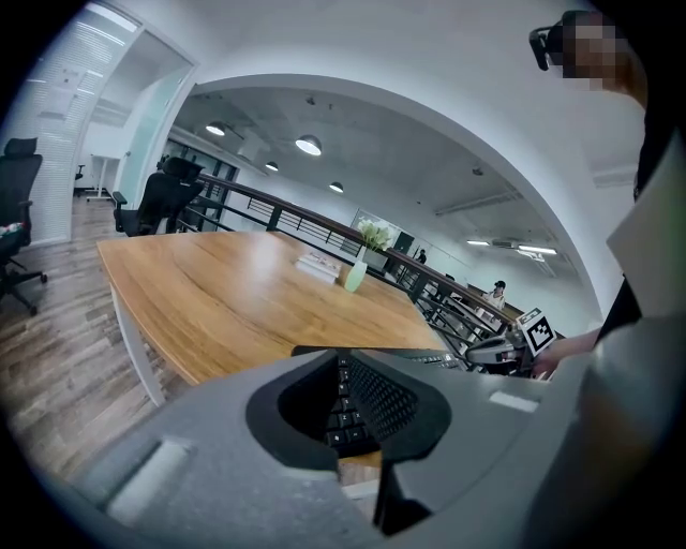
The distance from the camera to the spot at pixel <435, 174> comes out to 3.327 metres.
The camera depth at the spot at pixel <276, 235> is 0.934 metres.
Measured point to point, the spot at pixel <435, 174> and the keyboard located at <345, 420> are 4.719 metres apart.
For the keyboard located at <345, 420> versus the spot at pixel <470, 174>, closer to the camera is the keyboard located at <345, 420>.
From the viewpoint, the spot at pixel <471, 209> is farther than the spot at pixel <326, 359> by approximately 3.730 metres.
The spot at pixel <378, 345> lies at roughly 0.374 metres from the camera.
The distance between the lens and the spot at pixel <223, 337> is 0.203 metres.
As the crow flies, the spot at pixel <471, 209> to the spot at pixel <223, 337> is 5.695 metres.
